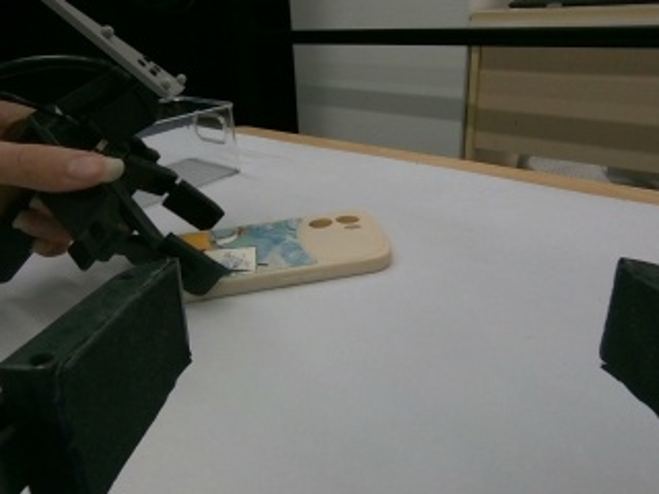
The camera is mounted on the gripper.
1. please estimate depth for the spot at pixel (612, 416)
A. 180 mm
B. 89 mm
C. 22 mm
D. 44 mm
A
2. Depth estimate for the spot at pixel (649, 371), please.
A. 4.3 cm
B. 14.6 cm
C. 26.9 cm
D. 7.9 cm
D
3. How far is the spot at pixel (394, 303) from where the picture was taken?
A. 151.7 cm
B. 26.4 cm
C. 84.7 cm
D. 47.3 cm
B
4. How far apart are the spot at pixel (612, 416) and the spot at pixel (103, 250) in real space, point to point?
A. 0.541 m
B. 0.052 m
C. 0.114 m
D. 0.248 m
D
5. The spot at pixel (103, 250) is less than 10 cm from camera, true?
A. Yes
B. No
B
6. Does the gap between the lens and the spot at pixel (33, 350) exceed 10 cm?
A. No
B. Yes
A
